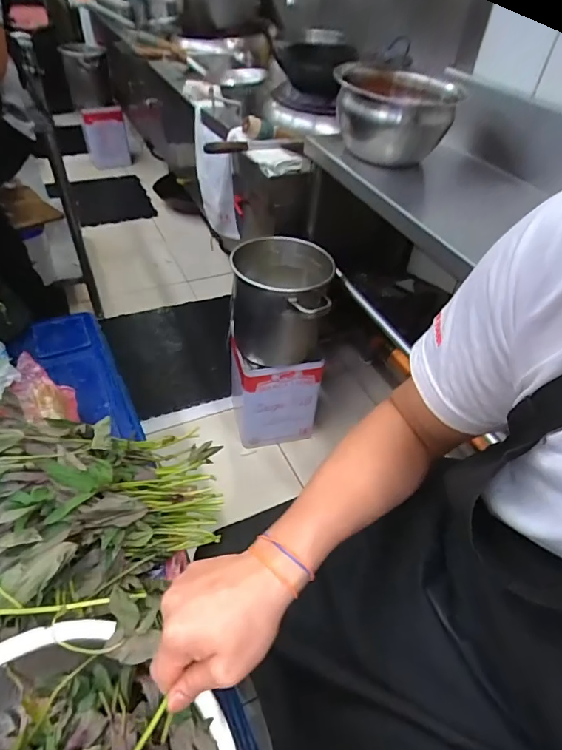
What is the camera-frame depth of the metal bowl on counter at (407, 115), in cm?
103.5
